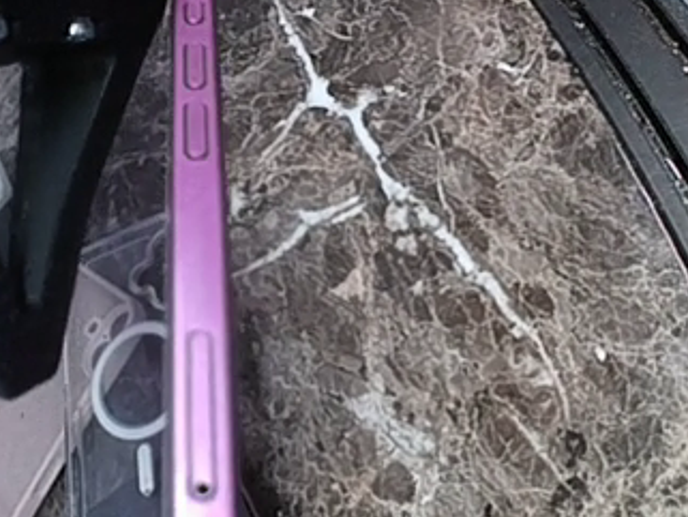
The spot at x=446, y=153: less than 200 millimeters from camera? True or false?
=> false
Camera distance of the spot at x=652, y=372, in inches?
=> about 9.5 inches
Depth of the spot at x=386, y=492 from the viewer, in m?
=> about 0.266 meters
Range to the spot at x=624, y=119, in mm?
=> about 282 millimeters
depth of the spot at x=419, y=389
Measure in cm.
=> about 27.8 centimeters
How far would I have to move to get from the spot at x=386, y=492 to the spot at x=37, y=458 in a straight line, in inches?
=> about 7.2 inches
